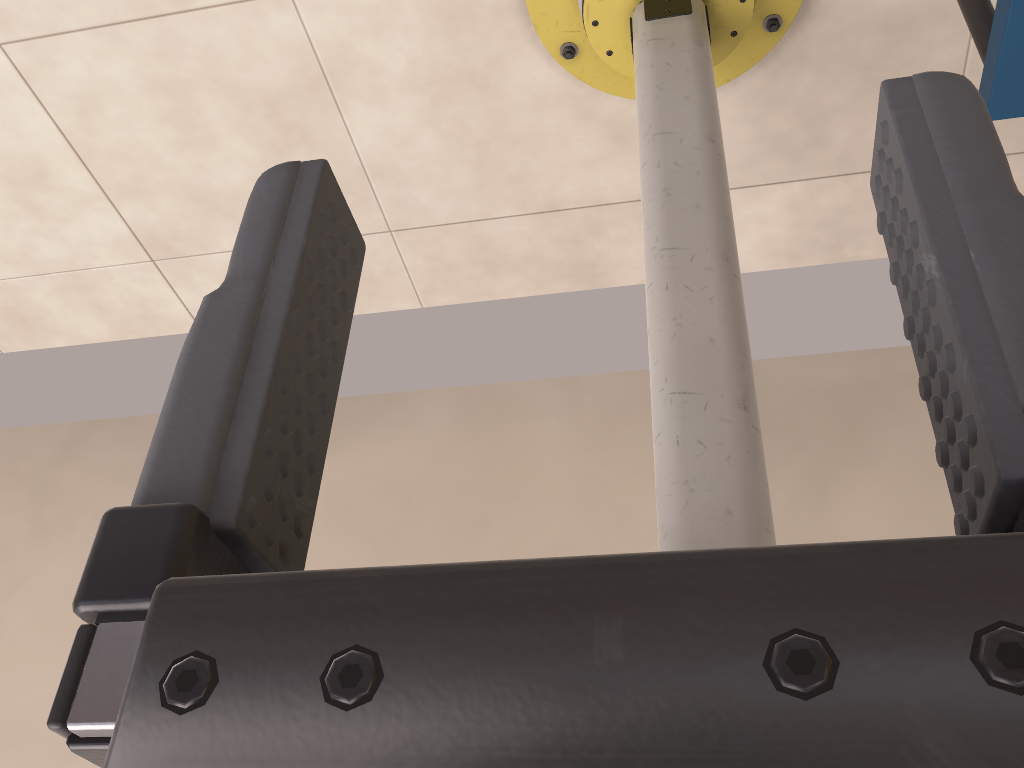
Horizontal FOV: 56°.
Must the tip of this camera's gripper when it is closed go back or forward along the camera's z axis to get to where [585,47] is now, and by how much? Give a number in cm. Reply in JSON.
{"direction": "forward", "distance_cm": 118.1}

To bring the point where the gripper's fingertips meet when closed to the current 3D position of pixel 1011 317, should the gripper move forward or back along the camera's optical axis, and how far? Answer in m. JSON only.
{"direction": "back", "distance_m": 0.038}

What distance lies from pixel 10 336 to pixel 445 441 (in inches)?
35.46

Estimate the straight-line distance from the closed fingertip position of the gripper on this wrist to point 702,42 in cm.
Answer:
106.7

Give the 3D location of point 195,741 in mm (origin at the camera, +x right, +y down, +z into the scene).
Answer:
(-23, 26, 70)

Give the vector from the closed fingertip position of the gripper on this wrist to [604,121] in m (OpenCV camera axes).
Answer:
(0.128, -0.368, 1.332)

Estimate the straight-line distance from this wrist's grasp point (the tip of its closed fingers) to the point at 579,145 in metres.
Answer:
1.42

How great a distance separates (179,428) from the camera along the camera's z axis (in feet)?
0.33

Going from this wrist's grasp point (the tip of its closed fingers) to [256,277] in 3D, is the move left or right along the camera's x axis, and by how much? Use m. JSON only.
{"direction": "left", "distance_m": 0.041}

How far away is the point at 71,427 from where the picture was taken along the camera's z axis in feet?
7.13

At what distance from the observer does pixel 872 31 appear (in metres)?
1.32

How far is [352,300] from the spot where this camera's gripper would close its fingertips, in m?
0.04

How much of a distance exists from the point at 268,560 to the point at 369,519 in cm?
179.0

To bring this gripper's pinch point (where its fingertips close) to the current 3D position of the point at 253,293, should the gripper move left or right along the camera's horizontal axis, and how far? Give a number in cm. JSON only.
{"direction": "left", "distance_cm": 4.1}

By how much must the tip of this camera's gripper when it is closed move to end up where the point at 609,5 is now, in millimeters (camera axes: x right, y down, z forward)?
(109, -437, 1060)

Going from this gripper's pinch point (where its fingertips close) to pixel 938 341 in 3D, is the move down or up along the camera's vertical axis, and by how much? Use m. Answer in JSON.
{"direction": "down", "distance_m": 0.024}

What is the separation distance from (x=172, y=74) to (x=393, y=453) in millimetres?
830

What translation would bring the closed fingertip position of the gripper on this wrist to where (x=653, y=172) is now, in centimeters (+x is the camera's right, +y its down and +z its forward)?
(13.3, -18.8, 86.1)

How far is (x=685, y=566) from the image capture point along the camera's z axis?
7.0cm

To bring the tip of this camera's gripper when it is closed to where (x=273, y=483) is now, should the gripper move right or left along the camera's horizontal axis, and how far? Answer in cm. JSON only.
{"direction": "left", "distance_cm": 3.6}
